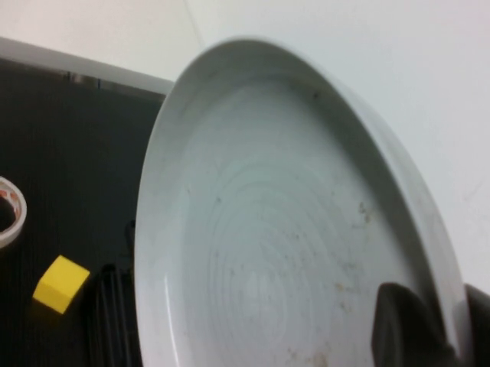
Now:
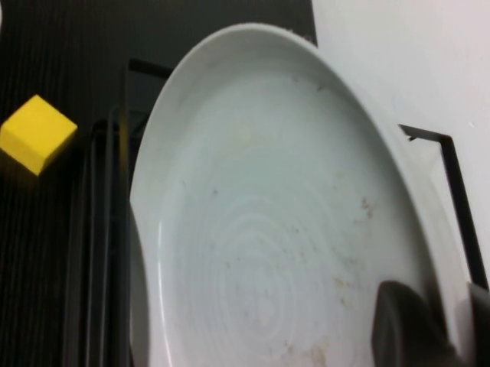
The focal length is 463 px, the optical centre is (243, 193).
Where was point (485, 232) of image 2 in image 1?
hidden
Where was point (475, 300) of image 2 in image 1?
on the gripper
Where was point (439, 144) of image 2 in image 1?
hidden
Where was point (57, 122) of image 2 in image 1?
[76, 271]
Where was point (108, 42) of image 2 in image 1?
[99, 211]
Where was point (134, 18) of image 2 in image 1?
[115, 192]
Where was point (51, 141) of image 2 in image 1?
[74, 285]
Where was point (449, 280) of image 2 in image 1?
moved
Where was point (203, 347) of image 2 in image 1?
out of view
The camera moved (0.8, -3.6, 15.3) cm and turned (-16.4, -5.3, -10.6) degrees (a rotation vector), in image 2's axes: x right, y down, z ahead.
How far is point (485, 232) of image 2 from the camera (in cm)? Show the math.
In image 1: hidden, so can't triangulate
Depth by eye ≈ 38.0 cm
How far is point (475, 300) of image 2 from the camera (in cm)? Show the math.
In image 1: it moves with the camera, so can't triangulate
Depth by eye ≈ 10.4 cm
